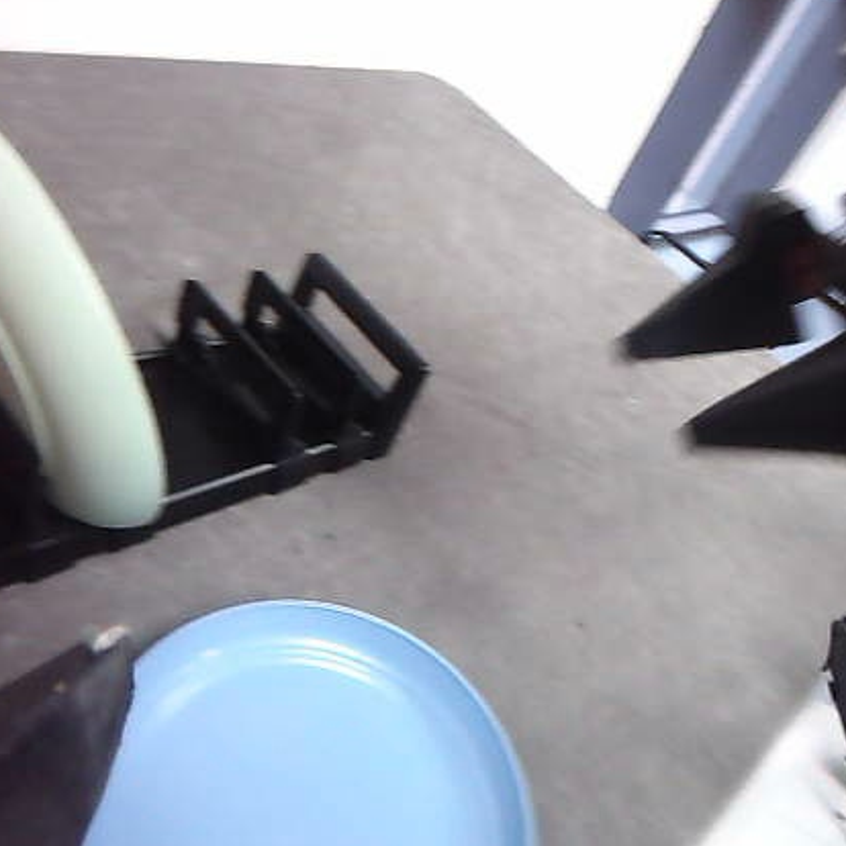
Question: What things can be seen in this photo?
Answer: The photo shows a grey tabletop, a blue plate, a black rack holding a pale green rounded object, and dark pointed gripper fingers.

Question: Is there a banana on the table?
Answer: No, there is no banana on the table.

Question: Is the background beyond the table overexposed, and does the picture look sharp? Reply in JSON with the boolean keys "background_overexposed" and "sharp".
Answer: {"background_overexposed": true, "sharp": false}

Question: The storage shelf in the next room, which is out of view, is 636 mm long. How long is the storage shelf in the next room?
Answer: The storage shelf in the next room is 636 mm long.

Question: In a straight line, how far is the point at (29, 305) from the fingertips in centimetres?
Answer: 27.4

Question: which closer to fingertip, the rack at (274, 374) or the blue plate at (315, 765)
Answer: blue plate

